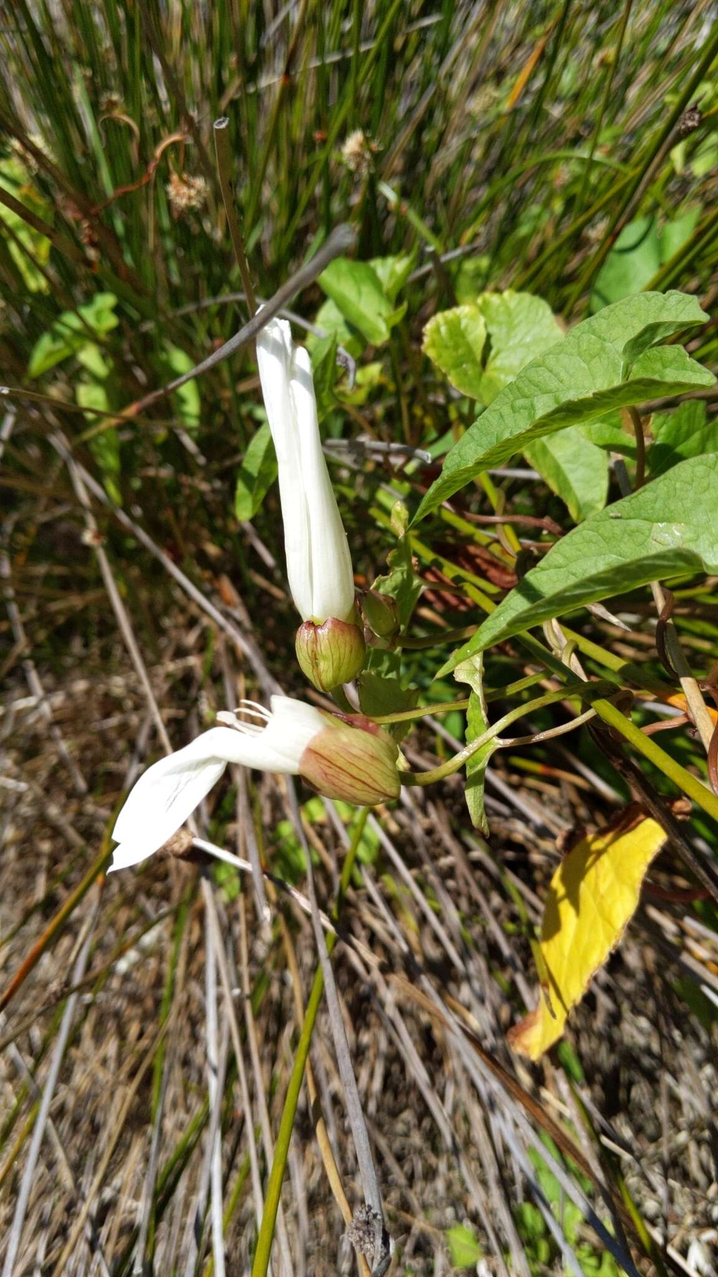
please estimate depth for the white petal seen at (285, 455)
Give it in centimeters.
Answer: The depth is 14.7 centimeters.
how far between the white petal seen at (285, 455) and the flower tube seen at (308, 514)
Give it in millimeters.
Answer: The distance is about 10 millimeters.
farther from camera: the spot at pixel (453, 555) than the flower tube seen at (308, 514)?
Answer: yes
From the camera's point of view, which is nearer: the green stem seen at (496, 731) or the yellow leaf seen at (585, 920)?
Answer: It looks like the green stem is nearer.
